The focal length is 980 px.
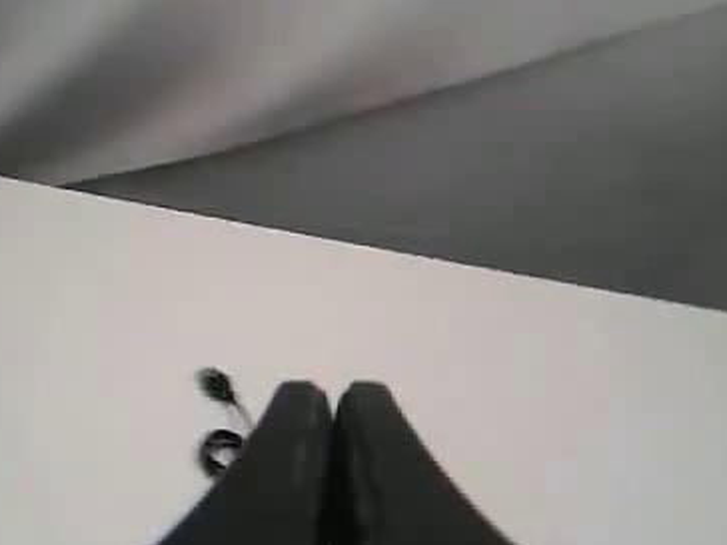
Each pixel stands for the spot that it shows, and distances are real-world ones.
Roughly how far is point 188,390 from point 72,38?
0.54 metres

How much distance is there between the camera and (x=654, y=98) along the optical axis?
833mm

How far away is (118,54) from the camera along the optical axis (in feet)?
3.35

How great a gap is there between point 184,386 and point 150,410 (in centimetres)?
2.9

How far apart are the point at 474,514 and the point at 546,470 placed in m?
0.51

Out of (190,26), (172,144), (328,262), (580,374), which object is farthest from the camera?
(172,144)

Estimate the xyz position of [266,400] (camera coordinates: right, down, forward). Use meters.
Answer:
(-0.062, 0.082, 0.635)

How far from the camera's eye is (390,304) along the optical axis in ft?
2.32

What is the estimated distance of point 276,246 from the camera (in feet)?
2.55

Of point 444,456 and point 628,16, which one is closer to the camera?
point 444,456

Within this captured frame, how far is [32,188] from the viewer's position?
2.842ft

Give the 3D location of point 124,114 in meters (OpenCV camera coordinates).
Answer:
(-0.263, -0.174, 1.068)

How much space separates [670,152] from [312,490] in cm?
82.3

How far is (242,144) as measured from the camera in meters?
1.03

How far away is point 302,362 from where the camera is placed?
2.170 ft

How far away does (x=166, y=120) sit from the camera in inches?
41.40

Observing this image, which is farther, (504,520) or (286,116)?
(286,116)

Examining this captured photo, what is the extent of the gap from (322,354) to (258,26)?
0.41 metres

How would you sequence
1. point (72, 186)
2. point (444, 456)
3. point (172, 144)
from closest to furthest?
point (444, 456) < point (172, 144) < point (72, 186)

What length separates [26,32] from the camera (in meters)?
1.04

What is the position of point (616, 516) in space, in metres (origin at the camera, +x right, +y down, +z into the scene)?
(0.136, 0.131, 0.549)

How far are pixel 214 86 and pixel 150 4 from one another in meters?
0.10

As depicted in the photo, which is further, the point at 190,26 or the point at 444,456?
the point at 190,26
